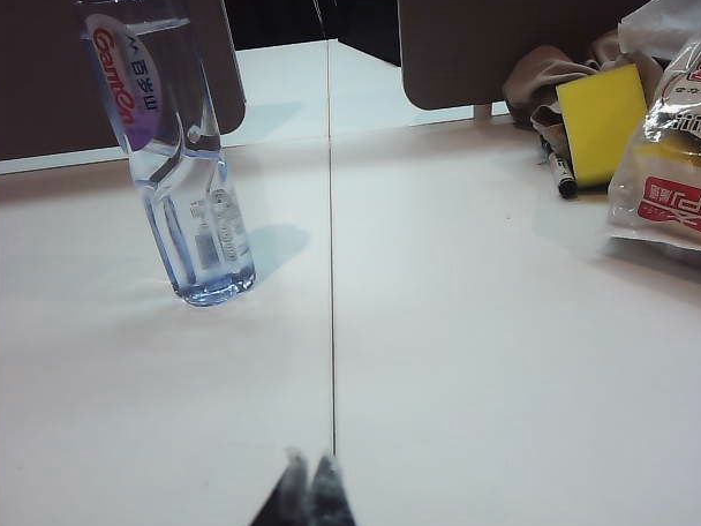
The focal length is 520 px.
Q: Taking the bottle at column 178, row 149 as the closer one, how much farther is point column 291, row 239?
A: 13 cm
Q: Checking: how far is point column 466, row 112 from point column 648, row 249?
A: 37 cm
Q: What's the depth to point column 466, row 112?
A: 70 cm
